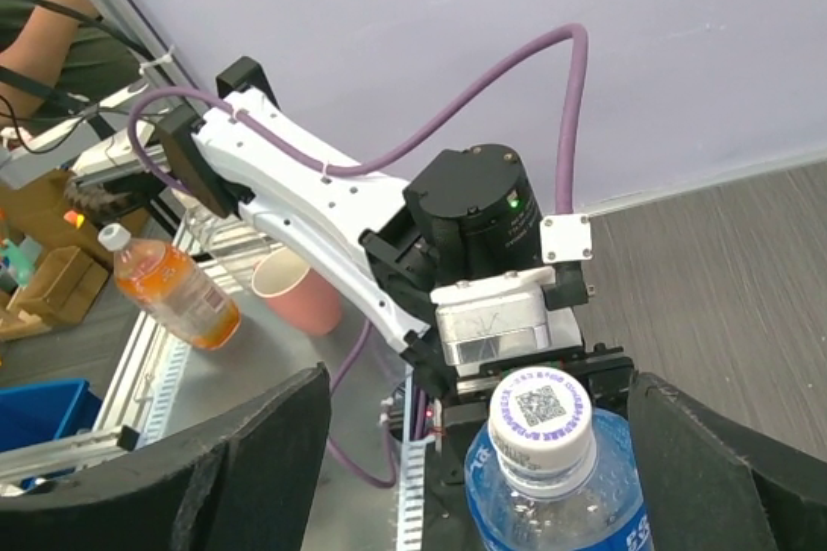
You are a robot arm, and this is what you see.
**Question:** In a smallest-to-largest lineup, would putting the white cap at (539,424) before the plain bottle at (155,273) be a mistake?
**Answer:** No.

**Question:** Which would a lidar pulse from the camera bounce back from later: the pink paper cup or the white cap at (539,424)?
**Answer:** The pink paper cup.

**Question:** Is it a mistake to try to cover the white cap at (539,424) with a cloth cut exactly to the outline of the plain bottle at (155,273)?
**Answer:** No.

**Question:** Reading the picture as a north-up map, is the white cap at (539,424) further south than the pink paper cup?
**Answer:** Yes.

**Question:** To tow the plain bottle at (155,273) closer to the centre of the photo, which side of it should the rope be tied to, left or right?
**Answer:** Right.

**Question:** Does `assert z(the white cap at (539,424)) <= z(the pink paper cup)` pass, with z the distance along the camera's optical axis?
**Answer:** Yes.

